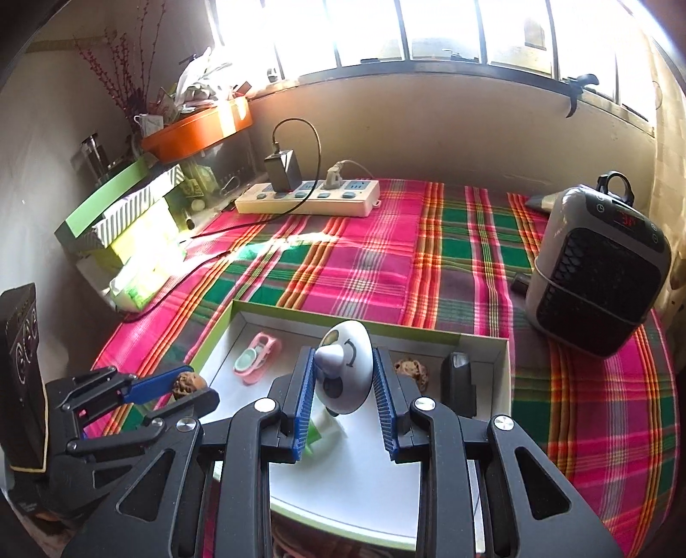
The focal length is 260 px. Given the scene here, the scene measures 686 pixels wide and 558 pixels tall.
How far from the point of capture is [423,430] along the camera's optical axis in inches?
2.78

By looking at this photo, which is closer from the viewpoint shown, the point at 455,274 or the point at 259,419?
the point at 259,419

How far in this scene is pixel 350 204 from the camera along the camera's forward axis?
1.166 ft

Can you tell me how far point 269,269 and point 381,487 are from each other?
0.26 metres

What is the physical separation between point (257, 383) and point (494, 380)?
0.633ft

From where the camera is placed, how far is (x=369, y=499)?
0.13 m

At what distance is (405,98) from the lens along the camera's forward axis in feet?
1.24

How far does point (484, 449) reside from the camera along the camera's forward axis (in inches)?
2.41

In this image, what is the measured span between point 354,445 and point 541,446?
0.14 m

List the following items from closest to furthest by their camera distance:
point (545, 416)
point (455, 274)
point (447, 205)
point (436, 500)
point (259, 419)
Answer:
point (436, 500) → point (259, 419) → point (545, 416) → point (455, 274) → point (447, 205)

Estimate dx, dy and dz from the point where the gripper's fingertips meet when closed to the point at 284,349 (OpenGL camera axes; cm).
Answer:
(-5.2, -1.8, -9.9)

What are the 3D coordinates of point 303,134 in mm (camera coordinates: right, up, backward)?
(-83, 335, -502)

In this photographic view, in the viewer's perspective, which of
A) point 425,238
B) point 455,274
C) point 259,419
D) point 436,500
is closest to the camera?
point 436,500

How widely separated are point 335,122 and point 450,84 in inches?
9.67

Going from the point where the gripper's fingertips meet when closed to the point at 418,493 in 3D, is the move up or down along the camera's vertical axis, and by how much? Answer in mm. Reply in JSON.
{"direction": "down", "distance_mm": 97}

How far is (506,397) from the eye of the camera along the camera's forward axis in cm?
13.5

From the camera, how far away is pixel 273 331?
0.802 ft

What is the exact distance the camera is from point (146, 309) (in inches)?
12.21

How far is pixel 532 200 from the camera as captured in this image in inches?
12.51

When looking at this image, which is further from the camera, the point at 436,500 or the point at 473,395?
the point at 473,395

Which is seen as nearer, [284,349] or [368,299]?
[284,349]

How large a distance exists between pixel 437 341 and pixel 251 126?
2.031 ft

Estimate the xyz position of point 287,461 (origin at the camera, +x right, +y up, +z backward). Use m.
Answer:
(-0.016, -0.052, -0.066)

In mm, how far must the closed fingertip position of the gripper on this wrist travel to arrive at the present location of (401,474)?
96

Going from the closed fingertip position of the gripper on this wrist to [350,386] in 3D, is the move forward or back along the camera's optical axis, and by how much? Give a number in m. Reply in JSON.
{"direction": "back", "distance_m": 0.023}

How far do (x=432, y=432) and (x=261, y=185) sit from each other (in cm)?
50.3

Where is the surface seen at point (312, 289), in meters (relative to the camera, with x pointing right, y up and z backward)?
(-0.030, -0.001, -0.277)
